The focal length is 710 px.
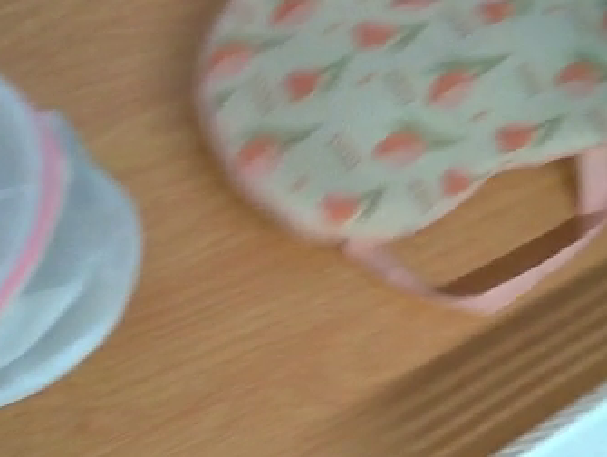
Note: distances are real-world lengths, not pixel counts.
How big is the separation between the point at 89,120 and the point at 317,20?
0.514 feet

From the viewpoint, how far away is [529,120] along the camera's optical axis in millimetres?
455

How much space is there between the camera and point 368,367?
42.6 cm

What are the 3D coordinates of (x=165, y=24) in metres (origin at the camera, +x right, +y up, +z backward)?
(-0.094, 0.137, -0.484)

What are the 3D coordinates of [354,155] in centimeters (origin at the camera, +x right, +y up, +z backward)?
(2.9, 4.2, -42.8)

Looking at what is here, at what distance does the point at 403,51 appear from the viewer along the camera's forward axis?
45.5 centimetres

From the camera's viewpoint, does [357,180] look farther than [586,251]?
No

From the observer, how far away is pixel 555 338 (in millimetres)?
461

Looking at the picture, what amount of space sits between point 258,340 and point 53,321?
12.8cm

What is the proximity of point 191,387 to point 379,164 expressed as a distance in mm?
170

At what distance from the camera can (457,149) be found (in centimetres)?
44.1

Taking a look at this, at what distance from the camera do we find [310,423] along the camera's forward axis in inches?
15.94

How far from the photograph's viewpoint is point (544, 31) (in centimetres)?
47.7

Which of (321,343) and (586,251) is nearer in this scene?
(321,343)

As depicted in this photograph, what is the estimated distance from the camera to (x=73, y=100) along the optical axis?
0.45m

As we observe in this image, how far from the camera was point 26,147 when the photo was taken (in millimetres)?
322

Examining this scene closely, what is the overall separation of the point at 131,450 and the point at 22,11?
29.5 centimetres

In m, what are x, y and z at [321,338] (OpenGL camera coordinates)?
(0.010, -0.066, -0.426)

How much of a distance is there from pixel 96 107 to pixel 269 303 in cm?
16.7

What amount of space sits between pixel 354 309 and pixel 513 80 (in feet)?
0.56
